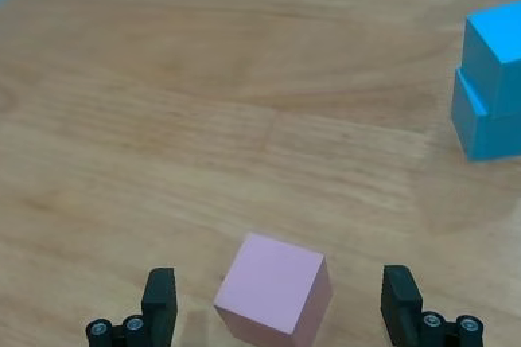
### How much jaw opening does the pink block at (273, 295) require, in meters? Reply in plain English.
The pink block at (273, 295) is approximately 0.039 meters in width.

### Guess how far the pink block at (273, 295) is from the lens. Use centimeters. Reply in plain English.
The camera is separated from the pink block at (273, 295) by 17.6 centimeters.

